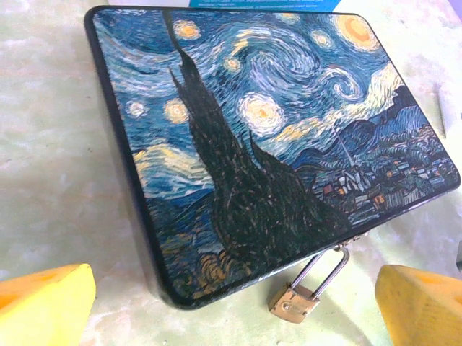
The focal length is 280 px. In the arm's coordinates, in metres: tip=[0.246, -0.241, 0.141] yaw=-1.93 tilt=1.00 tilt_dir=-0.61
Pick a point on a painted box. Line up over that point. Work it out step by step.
Painted box: pixel (253, 144)
Where the gripper would land: (202, 272)
Gap right in the image ≈ 0.026 m
Gap up in the image ≈ 0.074 m
Image right, in the arm's axes = (cos(yaw), sin(yaw)) = (cos(-1.93), sin(-1.93)) = (-0.352, -0.936)
Image up, in the arm's axes = (-sin(yaw), cos(yaw)) = (0.936, -0.352)
Move = gap right * image right + gap up * image up = 0.026 * (-0.352, -0.936) + 0.074 * (0.936, -0.352) = (0.060, -0.050) m
Target = tip + move = (0.246, -0.241) + (0.060, -0.050) = (0.306, -0.291) m
Distance to move = sqrt(0.060^2 + (-0.050)^2) = 0.078 m
Lined up before moving (within 0.02 m)? 0.078 >= 0.02, so no
